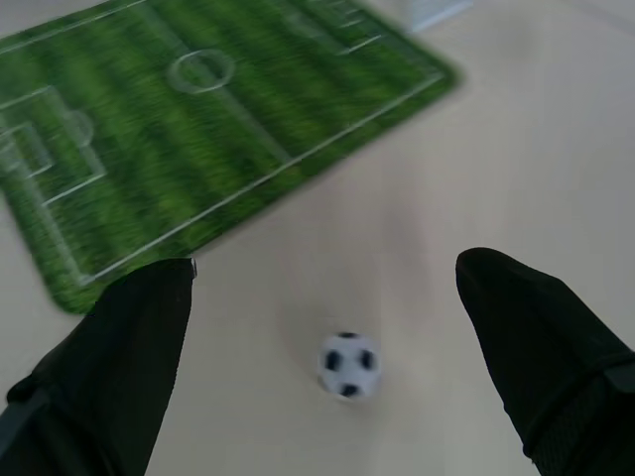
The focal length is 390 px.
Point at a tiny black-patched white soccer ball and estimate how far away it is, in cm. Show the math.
Location: (349, 366)
Edges: (349, 332), (349, 398)
Span in pixels = 398 - 332 = 66 px
Physical span ~ 2.2 cm
Depth = focal length * physical span / span in pixels = 390 * 2.2 / 66 = 13.0 cm
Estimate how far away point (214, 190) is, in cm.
17.8
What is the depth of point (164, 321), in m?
0.081
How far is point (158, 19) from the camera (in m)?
0.250
